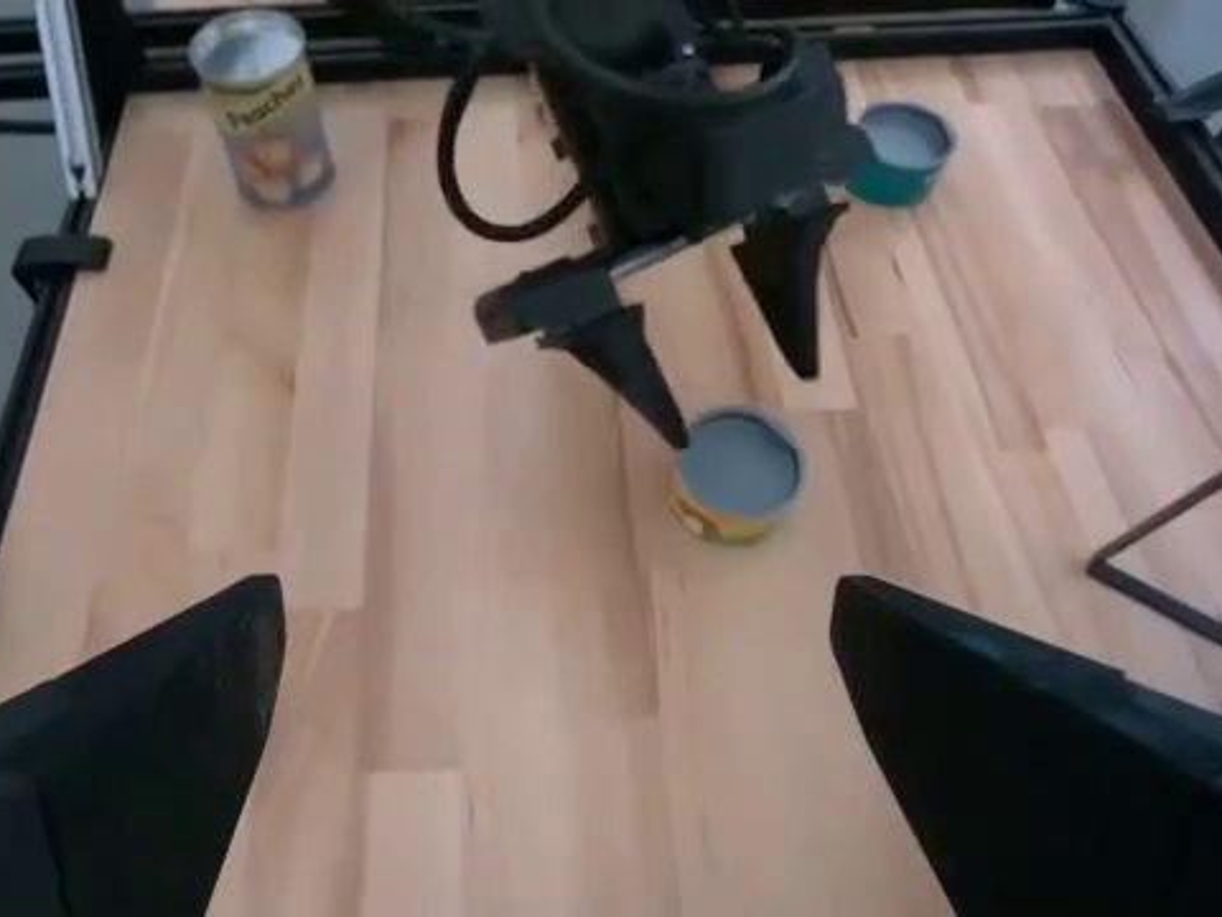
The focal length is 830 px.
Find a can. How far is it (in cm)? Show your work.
Pixel: (248, 49)
Opposite edges: (214, 121), (316, 97)
Apparent size = sqrt((316 - 214)^2 + (121 - 97)^2) = 105 px
Actual size ≈ 6.3 cm
Depth = focal length * actual size / apparent size = 830 * 6.3 / 105 = 49.8 cm
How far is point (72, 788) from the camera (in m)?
0.06
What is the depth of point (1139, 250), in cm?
51.8
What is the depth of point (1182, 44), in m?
0.58
